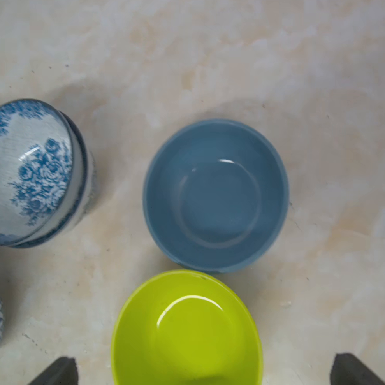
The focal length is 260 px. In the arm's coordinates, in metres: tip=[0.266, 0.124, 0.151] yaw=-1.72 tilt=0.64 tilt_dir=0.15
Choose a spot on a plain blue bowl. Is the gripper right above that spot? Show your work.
Plain blue bowl: pixel (215, 197)
Spot straight below the gripper: (231, 301)
Error right in the picture ≈ -0.017 m
Error up in the picture ≈ 0.079 m
Picture right, in the arm's axes = (cos(yaw), sin(yaw)) = (cos(-1.72), sin(-1.72)) = (-0.149, -0.989)
Picture up, in the arm's axes = (-sin(yaw), cos(yaw)) = (0.989, -0.149)
Move = error right · picture right + error up · picture up = -0.017 · (-0.149, -0.989) + 0.079 · (0.989, -0.149) = (0.081, 0.005) m
New position = tip + move = (0.266, 0.124) + (0.081, 0.005) = (0.347, 0.129) m
Distance to move = √(0.081² + 0.005²) = 0.081 m
Lined up (within 0.02 m)? 0.081 ≥ 0.02, so no
